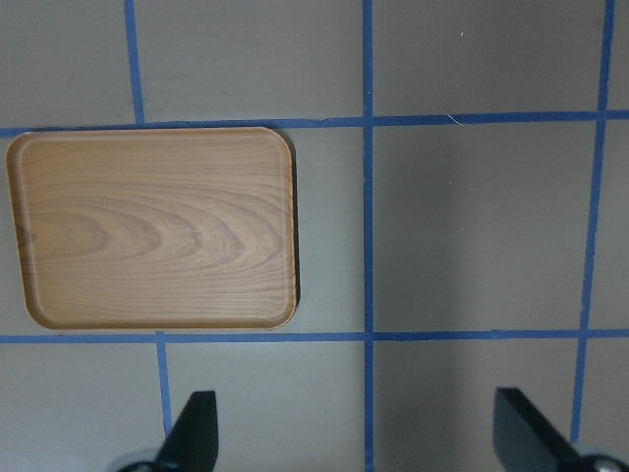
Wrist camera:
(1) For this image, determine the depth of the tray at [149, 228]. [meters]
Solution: Approx. 0.507 m.
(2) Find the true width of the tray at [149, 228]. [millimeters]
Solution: Approx. 311 mm.
